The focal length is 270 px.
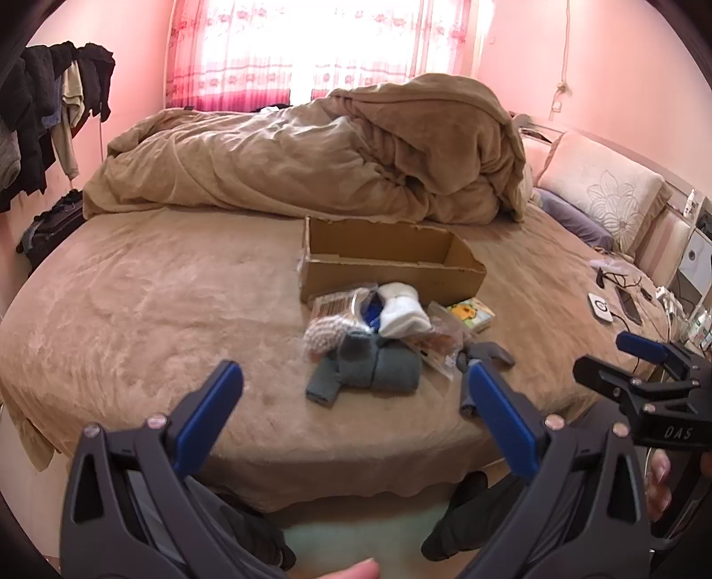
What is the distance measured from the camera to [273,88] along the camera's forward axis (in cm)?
207.7

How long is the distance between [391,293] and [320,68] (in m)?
2.772

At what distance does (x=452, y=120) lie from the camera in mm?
425

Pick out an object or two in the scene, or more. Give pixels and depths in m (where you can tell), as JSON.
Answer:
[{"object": "tissue pack", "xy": [474, 314], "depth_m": 0.340}, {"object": "clear snack bag", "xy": [438, 345]}, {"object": "open cardboard box", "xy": [392, 263]}]

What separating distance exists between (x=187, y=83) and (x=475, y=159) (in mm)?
2975

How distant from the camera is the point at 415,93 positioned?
1.349 feet

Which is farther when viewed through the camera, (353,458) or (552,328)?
(552,328)

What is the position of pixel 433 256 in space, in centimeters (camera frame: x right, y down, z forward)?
(13.8, -5.5, 46.3)

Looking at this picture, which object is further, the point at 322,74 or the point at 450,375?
the point at 322,74

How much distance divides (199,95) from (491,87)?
9.588 feet

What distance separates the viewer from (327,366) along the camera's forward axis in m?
0.271

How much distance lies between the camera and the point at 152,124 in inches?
21.56

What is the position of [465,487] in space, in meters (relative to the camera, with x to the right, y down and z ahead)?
(0.284, 0.510, 0.517)

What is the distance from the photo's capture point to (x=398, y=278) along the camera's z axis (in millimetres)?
332

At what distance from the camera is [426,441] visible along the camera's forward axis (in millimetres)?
250

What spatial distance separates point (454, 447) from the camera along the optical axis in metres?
0.261

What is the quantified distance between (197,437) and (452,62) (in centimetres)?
336.9

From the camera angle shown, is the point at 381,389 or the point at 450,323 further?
the point at 450,323
